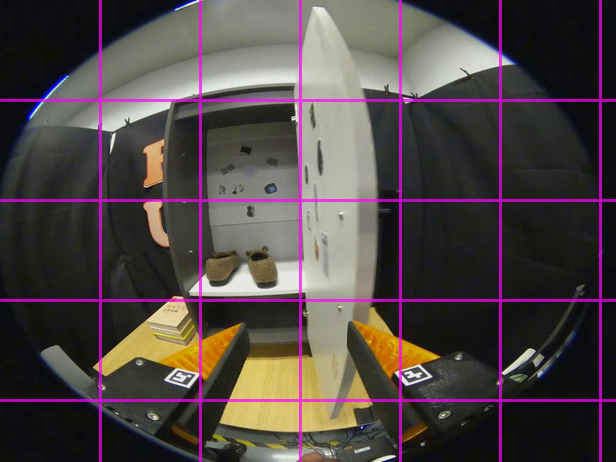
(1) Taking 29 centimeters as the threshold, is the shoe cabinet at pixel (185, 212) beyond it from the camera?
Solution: Yes.
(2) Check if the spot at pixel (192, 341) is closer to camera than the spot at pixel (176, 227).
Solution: No.
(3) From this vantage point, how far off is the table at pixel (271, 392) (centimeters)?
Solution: 40.9 centimeters.
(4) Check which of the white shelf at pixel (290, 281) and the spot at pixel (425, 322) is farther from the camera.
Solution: The spot at pixel (425, 322).
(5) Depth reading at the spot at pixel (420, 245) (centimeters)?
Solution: 97.3 centimeters.
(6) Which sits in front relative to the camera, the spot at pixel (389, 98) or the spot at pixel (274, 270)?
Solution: The spot at pixel (274, 270).
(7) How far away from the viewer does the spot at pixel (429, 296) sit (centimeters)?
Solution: 91.8 centimeters.
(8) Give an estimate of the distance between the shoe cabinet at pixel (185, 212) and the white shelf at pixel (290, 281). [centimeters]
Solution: 37.4 centimeters.
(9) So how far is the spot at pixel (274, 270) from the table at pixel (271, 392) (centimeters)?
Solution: 41.1 centimeters.
